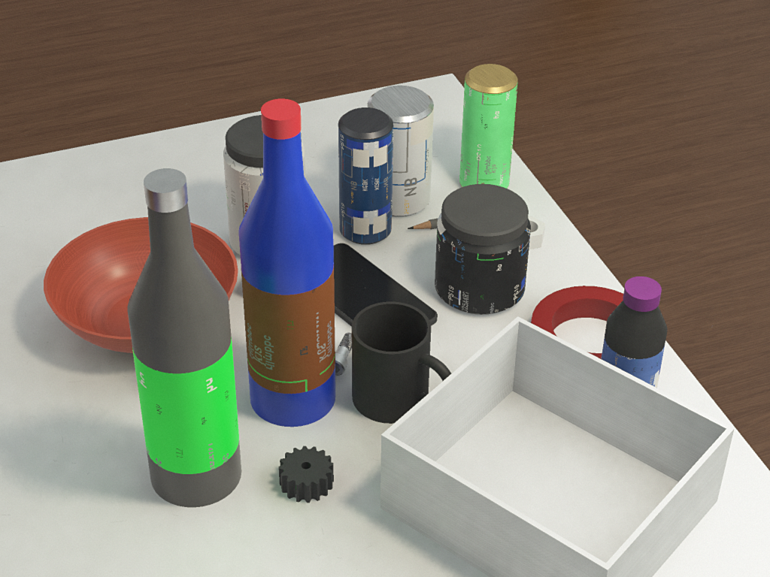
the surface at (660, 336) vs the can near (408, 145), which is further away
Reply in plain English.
Between the surface at (660, 336) and the can near (408, 145), the one lying at greater depth is the can near (408, 145).
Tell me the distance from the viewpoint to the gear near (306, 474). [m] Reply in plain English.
The depth at the gear near (306, 474) is 1.18 metres.
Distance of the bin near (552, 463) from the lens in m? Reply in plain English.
The bin near (552, 463) lies at roughly 1.22 metres from the camera.
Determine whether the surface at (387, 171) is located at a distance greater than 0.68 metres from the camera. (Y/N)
Y
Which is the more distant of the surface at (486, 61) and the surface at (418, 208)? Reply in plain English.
Between the surface at (486, 61) and the surface at (418, 208), the more distant from the lens is the surface at (486, 61).
